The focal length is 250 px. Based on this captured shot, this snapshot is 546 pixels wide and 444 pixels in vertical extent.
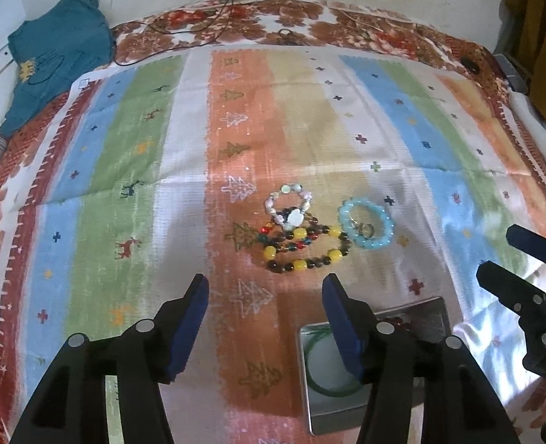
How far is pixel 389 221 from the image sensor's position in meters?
0.289

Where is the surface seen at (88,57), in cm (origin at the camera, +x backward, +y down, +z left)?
(-43.8, -47.4, 52.8)

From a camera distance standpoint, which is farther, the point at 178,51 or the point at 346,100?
the point at 178,51

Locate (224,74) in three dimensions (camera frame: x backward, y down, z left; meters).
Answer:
(-0.426, -0.296, 0.095)

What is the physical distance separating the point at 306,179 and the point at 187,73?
35.2 centimetres

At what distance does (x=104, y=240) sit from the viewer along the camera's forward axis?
0.834 ft

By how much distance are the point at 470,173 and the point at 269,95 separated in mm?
404

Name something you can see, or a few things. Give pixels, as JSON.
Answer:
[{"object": "metal tin", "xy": [341, 416]}, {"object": "light blue bracelet", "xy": [367, 223]}, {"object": "green bangle", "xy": [315, 376]}, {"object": "pearl bracelet", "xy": [289, 203]}]

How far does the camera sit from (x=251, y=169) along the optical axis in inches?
12.47

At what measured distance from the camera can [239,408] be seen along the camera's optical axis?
17.8 cm

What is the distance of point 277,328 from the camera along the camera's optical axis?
8.92 inches

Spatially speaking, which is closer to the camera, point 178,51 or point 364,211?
point 364,211

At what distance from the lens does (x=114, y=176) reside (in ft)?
0.979

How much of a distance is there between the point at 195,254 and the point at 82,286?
0.502ft

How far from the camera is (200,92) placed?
39.2 cm

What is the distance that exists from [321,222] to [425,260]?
144 mm

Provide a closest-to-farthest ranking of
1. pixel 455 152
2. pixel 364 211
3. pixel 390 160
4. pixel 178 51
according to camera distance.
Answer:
pixel 364 211 < pixel 390 160 < pixel 455 152 < pixel 178 51

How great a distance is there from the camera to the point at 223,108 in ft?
1.226
